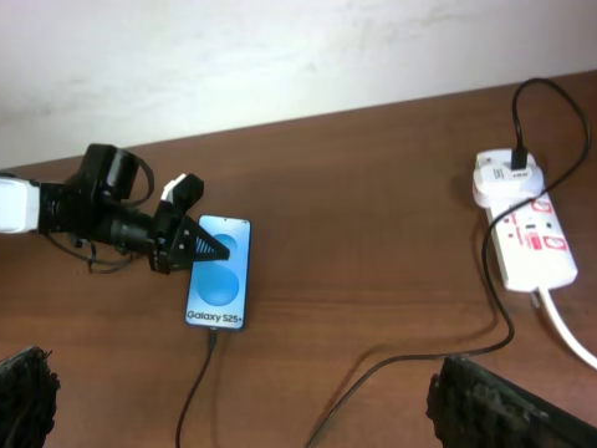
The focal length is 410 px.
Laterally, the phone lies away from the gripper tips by 39 mm left.
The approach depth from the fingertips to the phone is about 369 mm.
